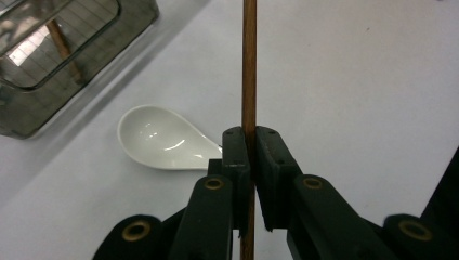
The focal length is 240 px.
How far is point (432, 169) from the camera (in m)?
0.181
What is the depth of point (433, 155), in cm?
18.4
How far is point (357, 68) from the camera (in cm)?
20.2
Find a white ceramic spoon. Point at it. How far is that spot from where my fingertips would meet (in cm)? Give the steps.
Where the fingertips would meet: at (249, 145), depth ≈ 11.4 cm
White ceramic spoon: at (162, 142), depth ≈ 16.5 cm
Ahead = object depth − fingertip depth = 16.5 − 11.4 = 5.1 cm
Right of the fingertips ≈ -5.6 cm
Down from the fingertips ≈ 0.1 cm
Distance = √(ahead² + right² + down²) = √(5.1² + (-5.6)² + 0.1²) = 7.6 cm
